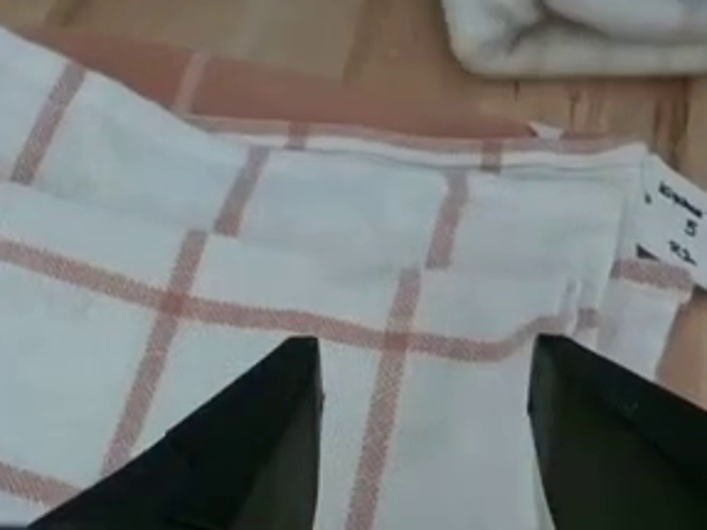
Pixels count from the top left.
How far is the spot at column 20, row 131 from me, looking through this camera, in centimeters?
Roughly 27 cm from the viewpoint.
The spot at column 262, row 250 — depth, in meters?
Depth: 0.26 m.
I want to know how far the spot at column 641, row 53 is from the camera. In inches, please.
12 in.
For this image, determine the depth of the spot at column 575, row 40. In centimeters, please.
It's about 31 cm away.
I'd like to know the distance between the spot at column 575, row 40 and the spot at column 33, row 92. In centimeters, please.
It comes to 20 cm.
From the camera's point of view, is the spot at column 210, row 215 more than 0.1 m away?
Yes.
